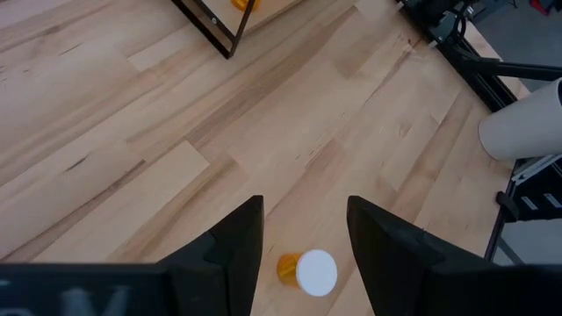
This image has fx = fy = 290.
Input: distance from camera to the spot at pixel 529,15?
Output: 300.4 cm
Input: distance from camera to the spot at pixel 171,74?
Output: 35.5 cm
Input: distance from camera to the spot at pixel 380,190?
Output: 43.7 cm
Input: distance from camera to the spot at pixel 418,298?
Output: 6.2 cm
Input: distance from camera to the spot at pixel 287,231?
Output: 36.0 cm
